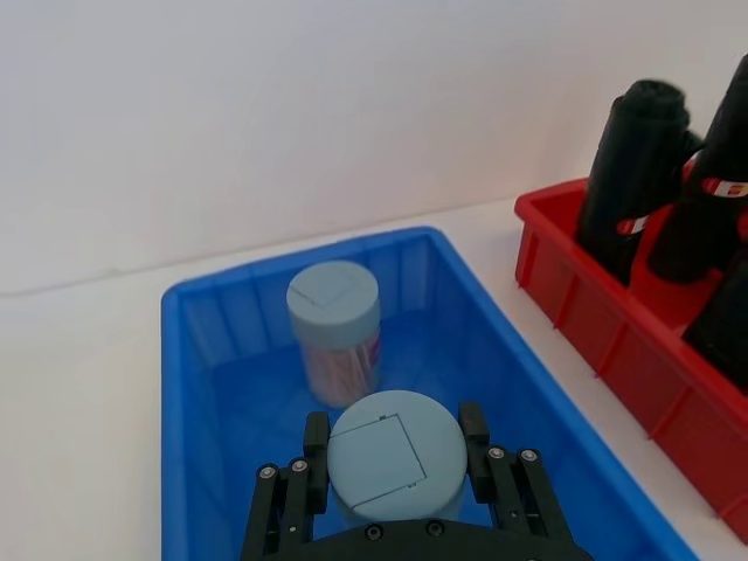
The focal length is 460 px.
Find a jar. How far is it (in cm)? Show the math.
Position in the image: (333, 295)
Edge pixels: (299, 342), (379, 324)
Span in pixels = sqrt((379 - 299)^2 + (342 - 324)^2) = 82 px
True span ≈ 4.3 cm
Depth = focal length * true span / span in pixels = 460 * 4.3 / 82 = 24.1 cm
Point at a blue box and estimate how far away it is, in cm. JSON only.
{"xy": [237, 400], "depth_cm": 28.7}
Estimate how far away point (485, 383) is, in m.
0.267
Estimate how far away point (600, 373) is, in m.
0.297
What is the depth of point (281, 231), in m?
0.414
